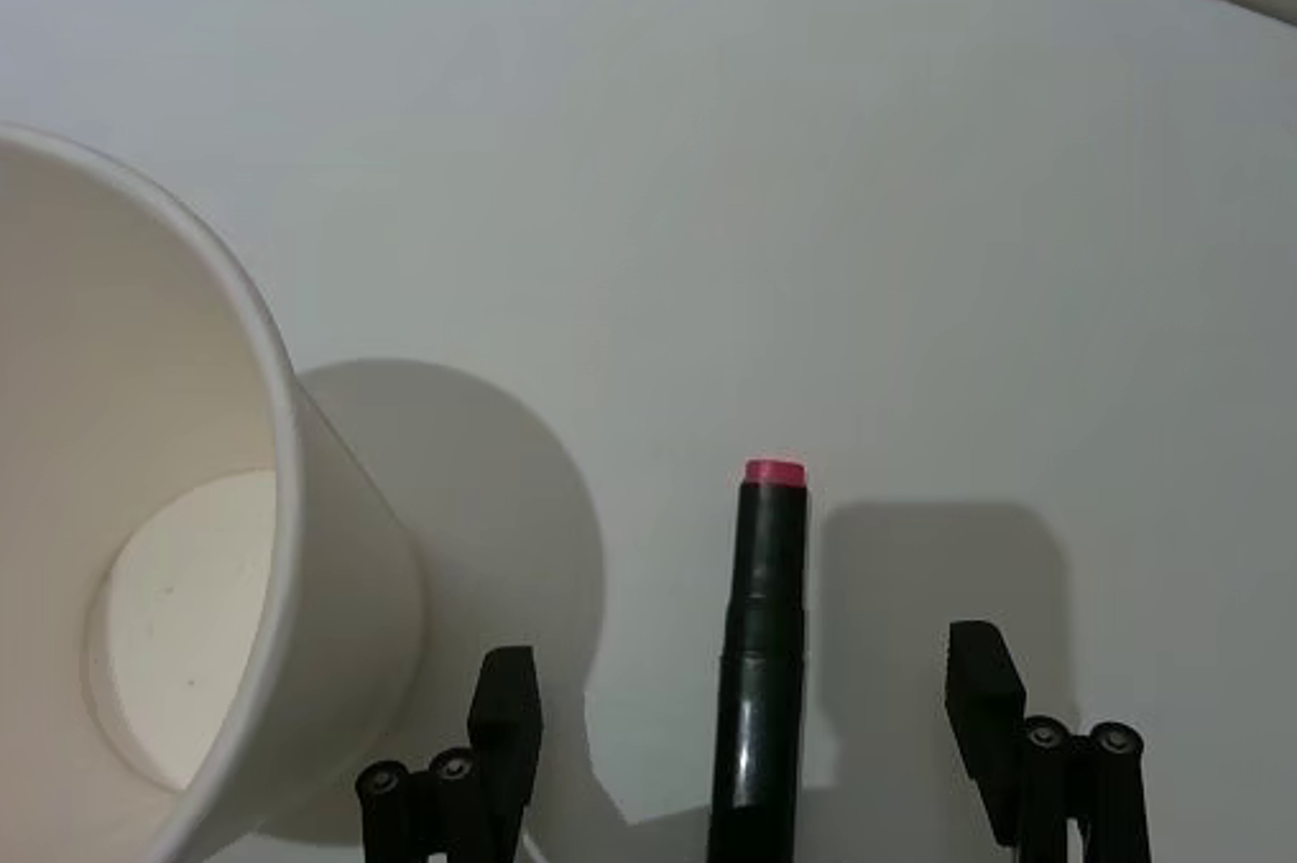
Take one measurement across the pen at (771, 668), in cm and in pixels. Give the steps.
Physical span ≈ 1.6 cm
Endpoints: (722, 665), (803, 670)
Span in pixels = √((803 − 722)² + (670 − 665)²) = 81 px
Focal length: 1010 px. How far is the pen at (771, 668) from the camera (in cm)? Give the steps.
Distance from the camera = focal length × physical span ÷ span in pixels = 1010 × 1.6 ÷ 81 = 20.0 cm
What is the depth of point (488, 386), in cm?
22.7
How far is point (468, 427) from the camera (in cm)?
22.4
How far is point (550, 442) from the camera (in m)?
0.224
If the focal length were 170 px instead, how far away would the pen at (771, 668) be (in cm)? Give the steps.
Distance from the camera = focal length × physical span ÷ span in pixels = 170 × 1.6 ÷ 81 = 3.4 cm
